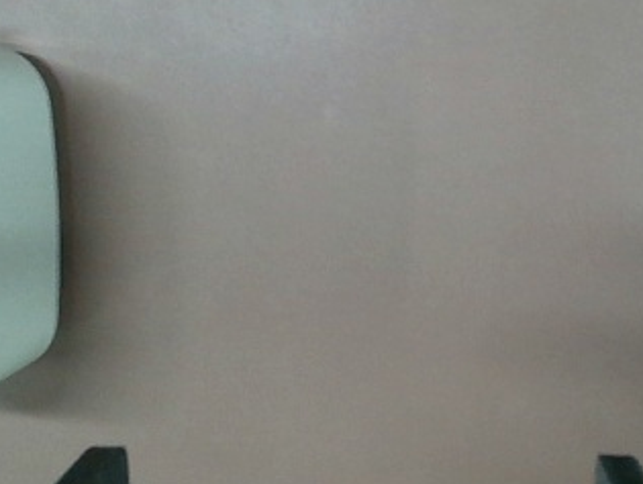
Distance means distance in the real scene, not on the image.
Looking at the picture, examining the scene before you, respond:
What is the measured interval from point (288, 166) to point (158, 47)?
0.134 metres

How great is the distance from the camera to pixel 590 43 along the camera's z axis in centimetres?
55.1

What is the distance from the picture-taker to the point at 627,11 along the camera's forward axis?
21.33 inches

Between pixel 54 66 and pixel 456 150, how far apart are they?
0.316 m

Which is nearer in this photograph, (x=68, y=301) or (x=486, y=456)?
(x=486, y=456)

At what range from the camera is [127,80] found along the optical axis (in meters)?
0.620

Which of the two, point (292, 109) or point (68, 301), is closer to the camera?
point (292, 109)

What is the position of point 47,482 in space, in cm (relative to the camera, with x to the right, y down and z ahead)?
(-22.3, 19.9, 69.4)

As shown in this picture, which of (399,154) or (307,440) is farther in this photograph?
(307,440)

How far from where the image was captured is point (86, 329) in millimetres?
664

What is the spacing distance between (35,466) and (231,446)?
0.168m

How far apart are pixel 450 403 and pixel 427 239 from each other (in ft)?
0.428

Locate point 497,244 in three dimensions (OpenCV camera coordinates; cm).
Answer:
(13.3, 0.2, 58.9)

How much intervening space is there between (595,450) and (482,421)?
0.090m

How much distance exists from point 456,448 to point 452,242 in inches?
6.48

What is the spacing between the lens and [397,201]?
1.961ft

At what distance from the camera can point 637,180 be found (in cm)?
56.2

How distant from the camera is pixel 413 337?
2.014ft

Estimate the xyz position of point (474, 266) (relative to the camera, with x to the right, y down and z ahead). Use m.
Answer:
(0.117, 0.019, 0.595)

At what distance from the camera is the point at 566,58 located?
21.88 inches

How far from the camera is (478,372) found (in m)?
0.609
